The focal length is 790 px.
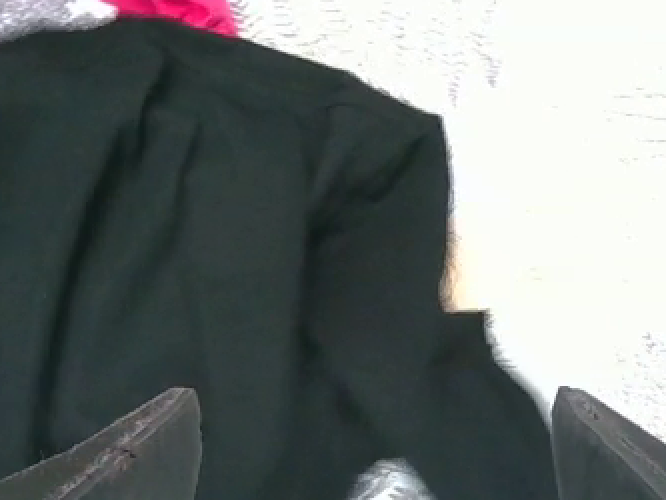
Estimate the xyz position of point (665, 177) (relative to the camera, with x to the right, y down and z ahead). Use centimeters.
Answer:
(14.1, -3.1, 32.7)

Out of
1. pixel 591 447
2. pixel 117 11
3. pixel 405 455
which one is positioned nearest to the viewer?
pixel 591 447

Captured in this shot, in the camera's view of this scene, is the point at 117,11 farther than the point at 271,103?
Yes

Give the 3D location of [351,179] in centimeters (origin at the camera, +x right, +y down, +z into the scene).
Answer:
(0.8, -2.8, 32.1)

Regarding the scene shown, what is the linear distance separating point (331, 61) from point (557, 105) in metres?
0.104

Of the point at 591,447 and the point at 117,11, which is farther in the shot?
the point at 117,11

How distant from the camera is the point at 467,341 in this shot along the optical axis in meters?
0.313

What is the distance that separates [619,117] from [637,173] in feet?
0.085

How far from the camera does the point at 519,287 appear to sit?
33.0 cm

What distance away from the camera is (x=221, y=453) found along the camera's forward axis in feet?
0.954

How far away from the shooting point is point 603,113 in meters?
0.337

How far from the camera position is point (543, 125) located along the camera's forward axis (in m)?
0.341

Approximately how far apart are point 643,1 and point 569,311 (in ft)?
0.461

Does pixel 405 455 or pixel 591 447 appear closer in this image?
pixel 591 447

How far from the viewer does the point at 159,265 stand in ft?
0.998

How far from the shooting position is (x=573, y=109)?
340 mm

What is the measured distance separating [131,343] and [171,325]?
0.053 feet

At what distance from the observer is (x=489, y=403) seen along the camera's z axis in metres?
0.299

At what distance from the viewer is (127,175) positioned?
31.3 cm

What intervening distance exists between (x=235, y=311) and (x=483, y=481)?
0.381 feet

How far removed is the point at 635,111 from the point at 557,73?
38mm

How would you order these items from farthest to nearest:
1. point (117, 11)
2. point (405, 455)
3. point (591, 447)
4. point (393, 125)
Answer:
point (117, 11)
point (393, 125)
point (405, 455)
point (591, 447)

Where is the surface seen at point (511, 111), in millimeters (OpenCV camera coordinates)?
(78, -61, 345)
